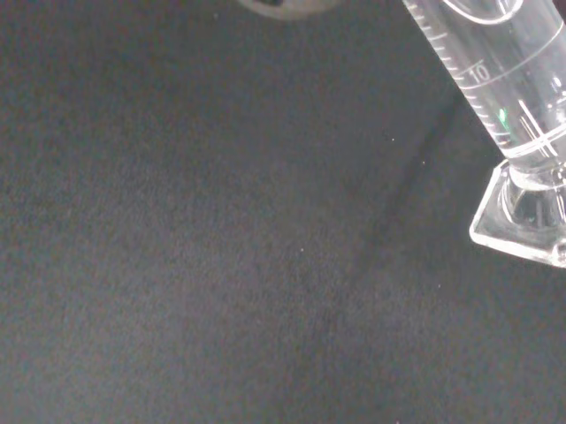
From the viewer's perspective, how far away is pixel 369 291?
0.895 ft

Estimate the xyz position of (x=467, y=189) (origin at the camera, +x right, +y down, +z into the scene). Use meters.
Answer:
(0.089, -0.011, 0.265)

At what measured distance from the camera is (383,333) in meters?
0.277

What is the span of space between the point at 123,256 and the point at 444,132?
0.550 ft

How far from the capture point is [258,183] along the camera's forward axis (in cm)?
26.3

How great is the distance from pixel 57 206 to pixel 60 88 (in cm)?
5.6

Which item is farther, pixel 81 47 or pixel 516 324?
pixel 516 324

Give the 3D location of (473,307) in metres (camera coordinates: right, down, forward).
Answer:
(0.095, 0.048, 0.275)

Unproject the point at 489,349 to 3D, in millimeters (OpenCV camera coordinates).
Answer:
(104, 70, 279)

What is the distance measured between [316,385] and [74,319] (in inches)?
4.99

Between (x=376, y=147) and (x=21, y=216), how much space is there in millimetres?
175

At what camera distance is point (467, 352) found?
27.9 centimetres

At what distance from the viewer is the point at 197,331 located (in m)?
0.275

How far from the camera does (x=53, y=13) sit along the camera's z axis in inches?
9.78

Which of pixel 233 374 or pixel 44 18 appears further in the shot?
pixel 233 374

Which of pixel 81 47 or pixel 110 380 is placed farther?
pixel 110 380

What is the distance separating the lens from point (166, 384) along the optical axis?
10.97 inches

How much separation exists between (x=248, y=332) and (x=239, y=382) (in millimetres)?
27

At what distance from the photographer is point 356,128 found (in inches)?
10.22

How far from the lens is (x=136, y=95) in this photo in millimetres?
255

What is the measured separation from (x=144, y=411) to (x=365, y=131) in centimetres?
18.1
